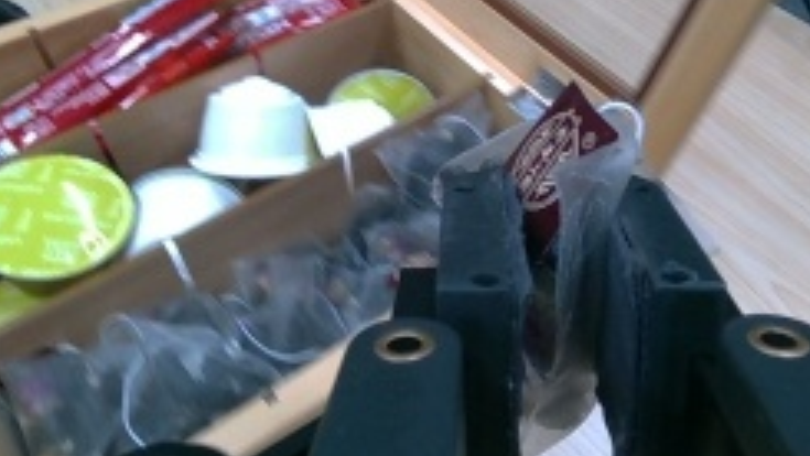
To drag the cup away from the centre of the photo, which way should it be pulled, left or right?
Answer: left
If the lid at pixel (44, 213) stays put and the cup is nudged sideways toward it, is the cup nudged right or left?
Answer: left
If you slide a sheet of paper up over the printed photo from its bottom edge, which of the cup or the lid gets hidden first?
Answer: the lid
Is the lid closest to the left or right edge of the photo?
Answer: left
